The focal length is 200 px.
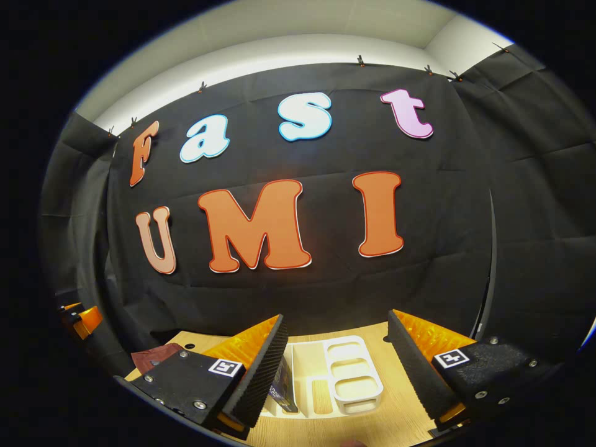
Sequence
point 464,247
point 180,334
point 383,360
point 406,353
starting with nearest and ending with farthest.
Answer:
1. point 406,353
2. point 383,360
3. point 464,247
4. point 180,334

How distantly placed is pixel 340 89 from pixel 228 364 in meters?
0.889

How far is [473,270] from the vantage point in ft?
1.921

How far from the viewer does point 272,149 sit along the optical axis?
24.92 inches

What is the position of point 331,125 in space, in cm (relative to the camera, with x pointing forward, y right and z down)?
(61.5, 10.6, -39.3)

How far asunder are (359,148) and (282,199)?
323 millimetres

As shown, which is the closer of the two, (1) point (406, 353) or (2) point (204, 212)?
(1) point (406, 353)

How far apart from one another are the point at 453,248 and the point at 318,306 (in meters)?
0.594

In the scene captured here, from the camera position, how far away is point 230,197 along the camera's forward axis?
24.82 inches

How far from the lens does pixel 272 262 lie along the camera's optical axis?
638mm

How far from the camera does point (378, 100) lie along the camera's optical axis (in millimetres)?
594

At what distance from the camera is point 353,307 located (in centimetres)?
66.1

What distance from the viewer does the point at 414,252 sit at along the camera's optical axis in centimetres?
62.8

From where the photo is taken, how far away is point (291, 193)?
62.3 centimetres

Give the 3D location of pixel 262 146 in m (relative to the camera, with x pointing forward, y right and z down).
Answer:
(0.636, -0.128, -0.297)

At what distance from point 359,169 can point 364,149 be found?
0.086m

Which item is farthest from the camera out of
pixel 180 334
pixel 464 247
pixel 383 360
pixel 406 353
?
pixel 180 334

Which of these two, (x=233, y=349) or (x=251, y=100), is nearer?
(x=233, y=349)

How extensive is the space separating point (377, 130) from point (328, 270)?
58.6cm

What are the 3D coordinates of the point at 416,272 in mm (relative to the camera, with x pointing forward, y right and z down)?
(636, 441, 213)

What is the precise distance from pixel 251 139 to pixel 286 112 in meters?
0.175

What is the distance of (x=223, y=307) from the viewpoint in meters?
0.696

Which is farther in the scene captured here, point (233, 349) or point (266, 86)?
point (266, 86)
